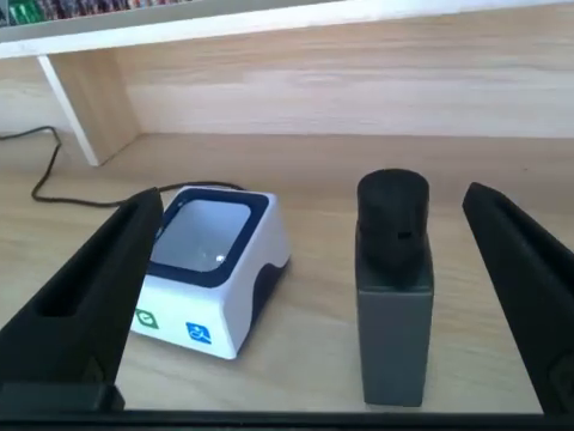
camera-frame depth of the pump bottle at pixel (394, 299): 16.6 centimetres
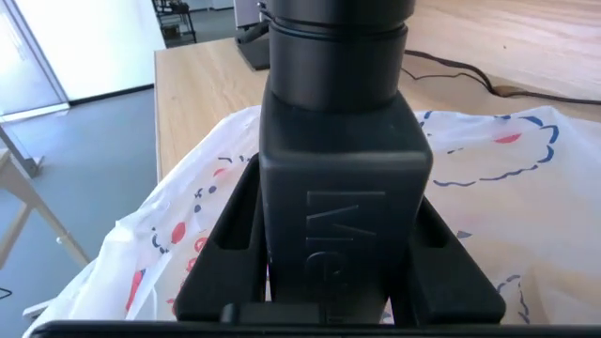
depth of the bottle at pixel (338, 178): 6.2 centimetres
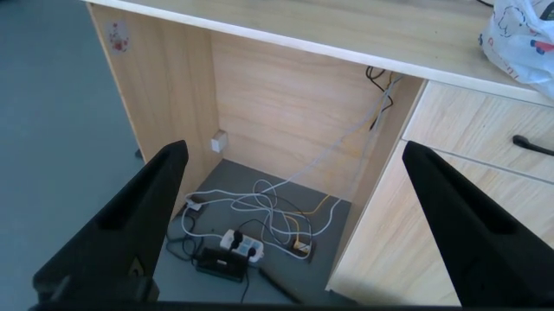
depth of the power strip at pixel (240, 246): 115.9 centimetres
